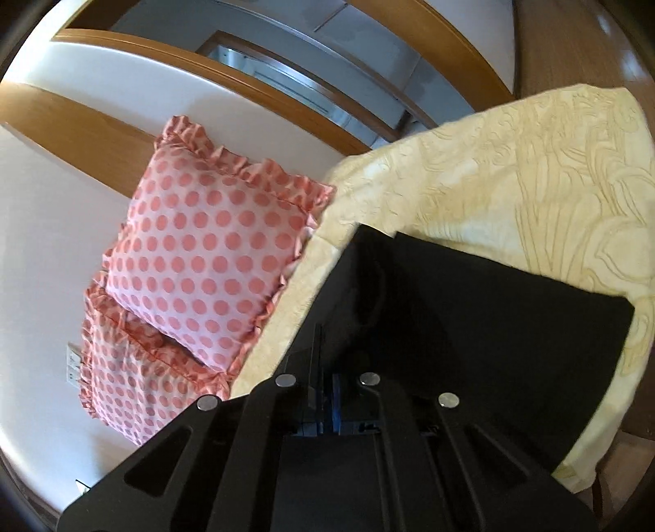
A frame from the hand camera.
Find the distance between the bedspread at (x=511, y=175) and the point at (x=470, y=319). [inches] Roughly is fine. Format: JSON

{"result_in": 4}

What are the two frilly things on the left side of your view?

pillows

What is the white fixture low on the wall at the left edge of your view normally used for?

plugging in electrical devices

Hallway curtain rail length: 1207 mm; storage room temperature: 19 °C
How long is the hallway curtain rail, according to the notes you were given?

1207 mm

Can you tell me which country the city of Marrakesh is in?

Morocco

Please report the distance between the lens and the spot at pixel (x=356, y=63). [inches] Roughly is fine. Format: JSON

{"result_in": 33}

So how far away from us is the bedspread at (x=511, y=175) in this picture, in inches? Roughly is fine. Format: JSON

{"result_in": 5}

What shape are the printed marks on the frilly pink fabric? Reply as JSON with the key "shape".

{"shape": "round"}

Which object lies further away from the lens, the point at (x=470, y=319) or the spot at pixel (x=343, y=62)? Format: JSON

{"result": "spot at pixel (x=343, y=62)"}

